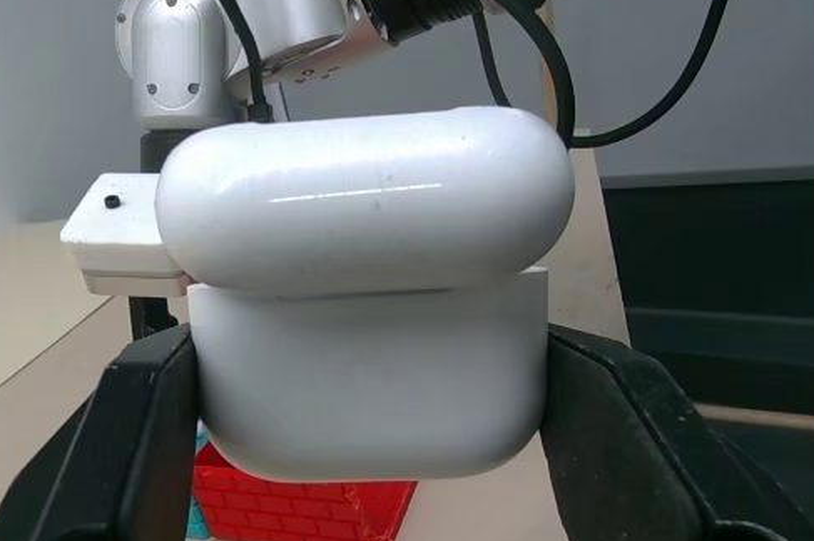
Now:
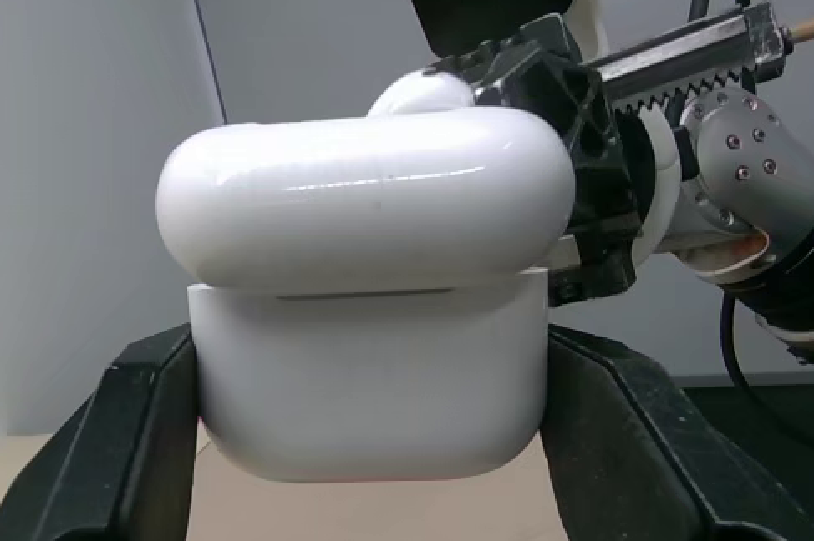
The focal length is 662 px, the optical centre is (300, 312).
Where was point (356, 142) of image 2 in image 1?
moved
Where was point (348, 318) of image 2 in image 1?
moved
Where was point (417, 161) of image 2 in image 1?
moved
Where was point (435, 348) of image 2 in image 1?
moved
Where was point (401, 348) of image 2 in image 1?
moved
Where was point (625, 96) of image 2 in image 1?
out of view
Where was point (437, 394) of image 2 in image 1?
moved
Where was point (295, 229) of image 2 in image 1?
moved
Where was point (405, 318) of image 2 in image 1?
moved
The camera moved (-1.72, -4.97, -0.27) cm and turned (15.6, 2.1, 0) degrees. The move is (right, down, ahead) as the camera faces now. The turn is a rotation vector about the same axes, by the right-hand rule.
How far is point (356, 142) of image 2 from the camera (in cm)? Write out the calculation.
Match in image 1: it moved, so can't triangulate
Depth by eye ≈ 7.3 cm
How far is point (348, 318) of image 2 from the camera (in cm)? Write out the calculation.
Match in image 1: it moved, so can't triangulate
Depth by eye ≈ 8.6 cm
